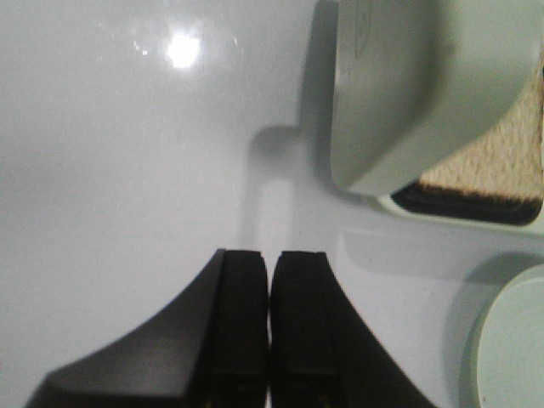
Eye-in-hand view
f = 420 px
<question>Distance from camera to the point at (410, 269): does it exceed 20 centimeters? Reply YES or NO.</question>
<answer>YES</answer>
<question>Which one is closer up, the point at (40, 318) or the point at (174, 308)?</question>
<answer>the point at (174, 308)</answer>
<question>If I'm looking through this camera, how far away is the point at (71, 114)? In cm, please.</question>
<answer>around 33.1 centimeters</answer>
